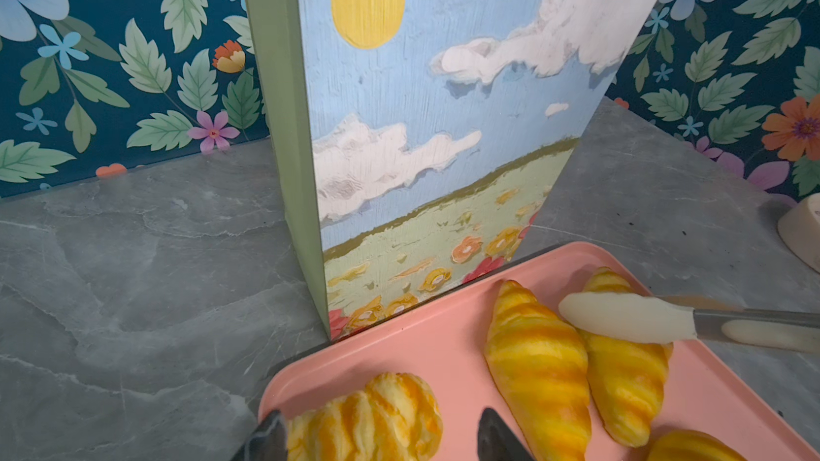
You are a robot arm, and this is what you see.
how far sideways is the tray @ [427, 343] from the tool tip
[cm]
Answer:
4 cm to the right
By how much should the gripper move forward to bring its tips level with the glossy golden croissant @ [359, 441]? [cm]
Answer:
7 cm
Is the glossy golden croissant @ [359, 441] on the left or right of the gripper as seen in the photo?
Answer:
left
How much more must the gripper move forward for its fingers to be level with the tray? [cm]
Answer:
16 cm
If I want the jaws centered on the glossy golden croissant @ [359, 441] vertically in the wrist view, how far up or down do I go? [cm]
Answer:
11 cm down
